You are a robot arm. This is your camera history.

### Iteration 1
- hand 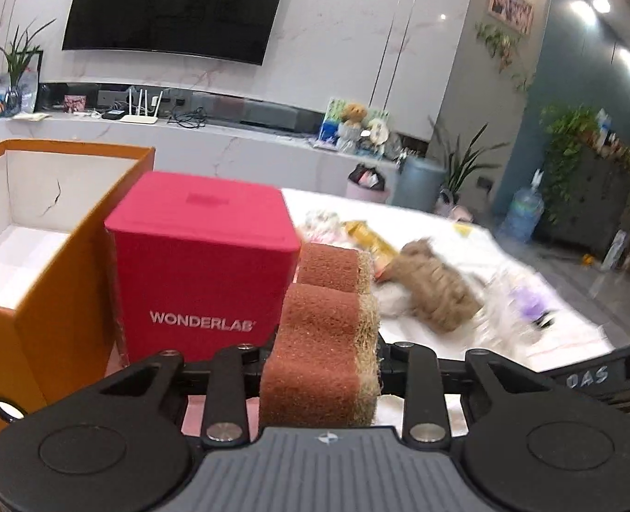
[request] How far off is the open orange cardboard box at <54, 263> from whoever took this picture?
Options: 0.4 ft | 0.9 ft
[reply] 0.4 ft

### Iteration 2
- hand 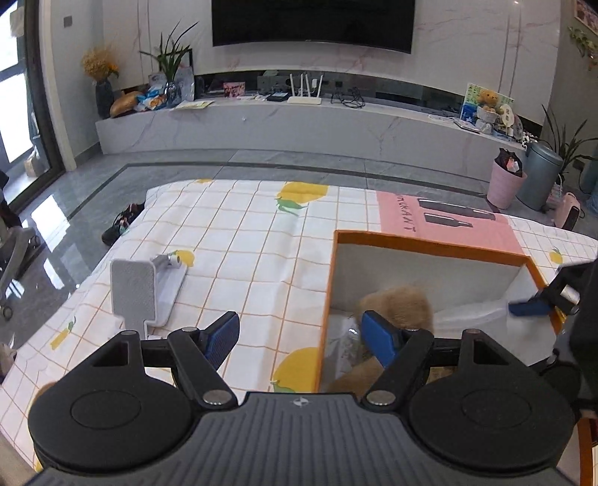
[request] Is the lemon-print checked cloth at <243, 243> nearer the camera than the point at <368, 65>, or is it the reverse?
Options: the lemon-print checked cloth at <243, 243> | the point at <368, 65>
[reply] the lemon-print checked cloth at <243, 243>
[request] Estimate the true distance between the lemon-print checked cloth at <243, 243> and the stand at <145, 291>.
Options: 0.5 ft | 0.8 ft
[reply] 0.5 ft
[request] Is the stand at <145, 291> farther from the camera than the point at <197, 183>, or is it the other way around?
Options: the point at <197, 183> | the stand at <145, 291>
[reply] the point at <197, 183>
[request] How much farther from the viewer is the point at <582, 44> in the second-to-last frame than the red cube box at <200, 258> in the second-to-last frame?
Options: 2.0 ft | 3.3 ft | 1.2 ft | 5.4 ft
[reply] 5.4 ft
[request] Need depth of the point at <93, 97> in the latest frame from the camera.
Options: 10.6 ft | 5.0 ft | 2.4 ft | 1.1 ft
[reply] 5.0 ft

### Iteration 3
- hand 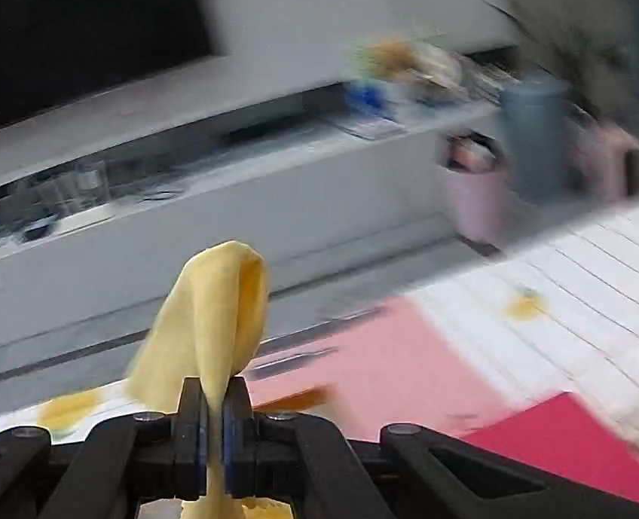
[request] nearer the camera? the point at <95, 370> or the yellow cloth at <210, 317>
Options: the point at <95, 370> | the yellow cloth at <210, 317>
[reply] the yellow cloth at <210, 317>
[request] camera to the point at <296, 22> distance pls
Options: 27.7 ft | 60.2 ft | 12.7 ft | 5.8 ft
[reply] 5.8 ft
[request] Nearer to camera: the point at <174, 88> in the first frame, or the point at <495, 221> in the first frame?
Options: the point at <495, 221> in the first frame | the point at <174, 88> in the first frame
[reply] the point at <174, 88> in the first frame
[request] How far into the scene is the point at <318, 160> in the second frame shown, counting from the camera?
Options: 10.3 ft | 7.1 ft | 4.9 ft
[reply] 4.9 ft
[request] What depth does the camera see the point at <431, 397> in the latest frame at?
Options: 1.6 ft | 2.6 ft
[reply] 1.6 ft
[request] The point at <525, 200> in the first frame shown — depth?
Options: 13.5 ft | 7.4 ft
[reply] 7.4 ft
